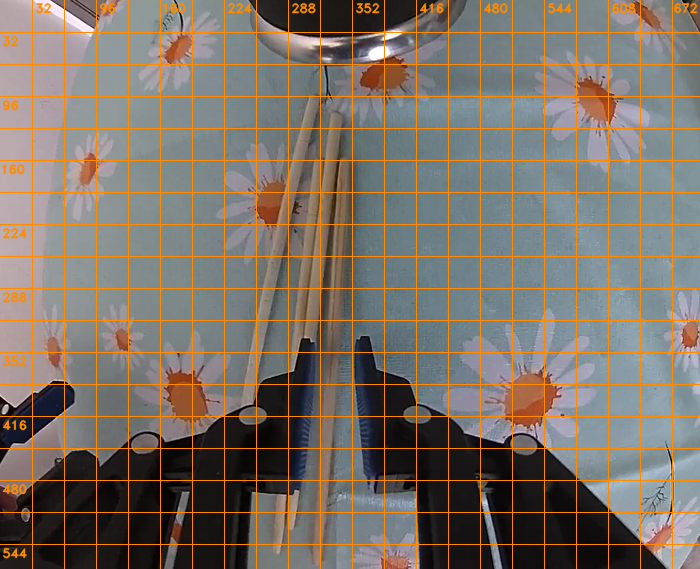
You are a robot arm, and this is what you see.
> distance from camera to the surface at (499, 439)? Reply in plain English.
Roughly 0.124m from the viewpoint.
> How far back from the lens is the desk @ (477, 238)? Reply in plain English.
It's roughly 0.128m from the lens.
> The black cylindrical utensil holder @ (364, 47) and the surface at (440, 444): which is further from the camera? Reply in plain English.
The black cylindrical utensil holder @ (364, 47).
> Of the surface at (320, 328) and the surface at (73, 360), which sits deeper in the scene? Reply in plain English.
I think the surface at (73, 360).
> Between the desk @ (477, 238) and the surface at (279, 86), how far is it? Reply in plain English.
My estimate is 0.114m.
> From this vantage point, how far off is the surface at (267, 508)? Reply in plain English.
It's about 0.146m away.
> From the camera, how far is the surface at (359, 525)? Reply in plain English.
Depth: 0.136m.
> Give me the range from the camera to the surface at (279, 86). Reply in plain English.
I'd say 0.146m.
